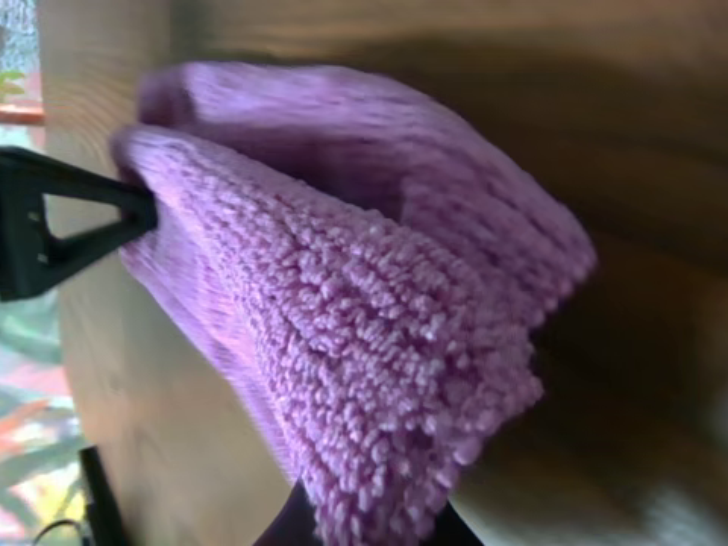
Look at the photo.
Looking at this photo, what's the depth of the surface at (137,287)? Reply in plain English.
The scene depth at the surface at (137,287) is 36.4 cm.
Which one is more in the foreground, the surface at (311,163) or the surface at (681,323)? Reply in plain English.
Of the surface at (311,163) and the surface at (681,323), the shallower in depth is the surface at (681,323).
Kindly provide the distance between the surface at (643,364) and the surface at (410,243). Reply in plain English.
As the crow flies, the surface at (643,364) to the surface at (410,243) is 4.4 cm.
